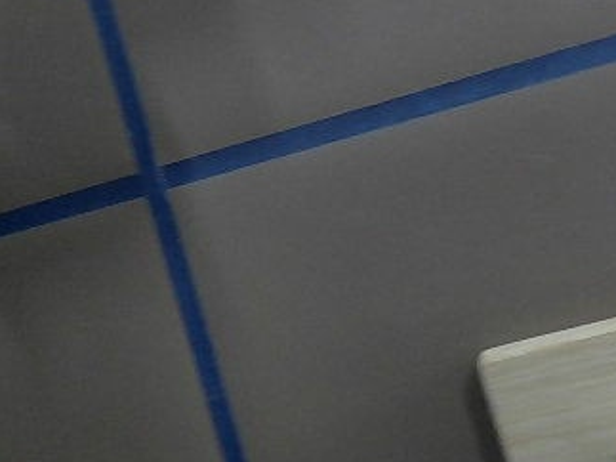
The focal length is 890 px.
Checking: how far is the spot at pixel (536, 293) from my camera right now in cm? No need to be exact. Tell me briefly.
About 34cm.
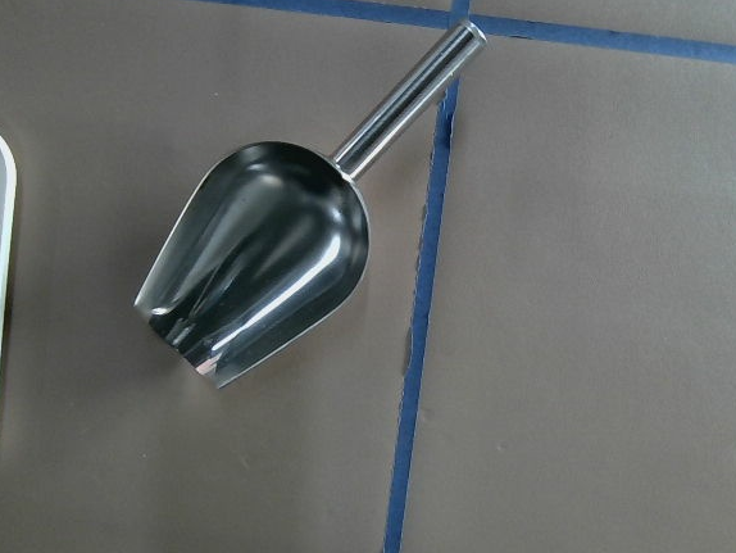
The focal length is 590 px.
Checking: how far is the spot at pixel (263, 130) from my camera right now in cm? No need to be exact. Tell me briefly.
About 35cm.
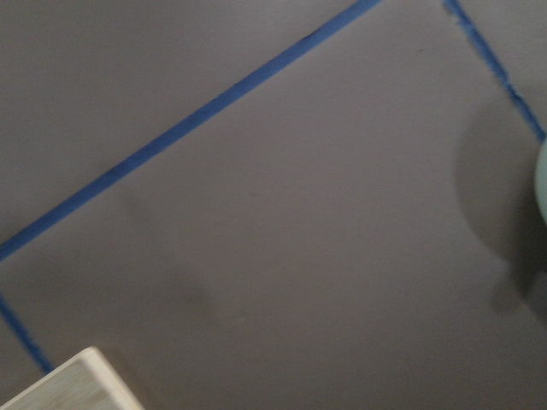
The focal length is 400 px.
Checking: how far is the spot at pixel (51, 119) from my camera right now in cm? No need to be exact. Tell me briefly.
About 29cm.
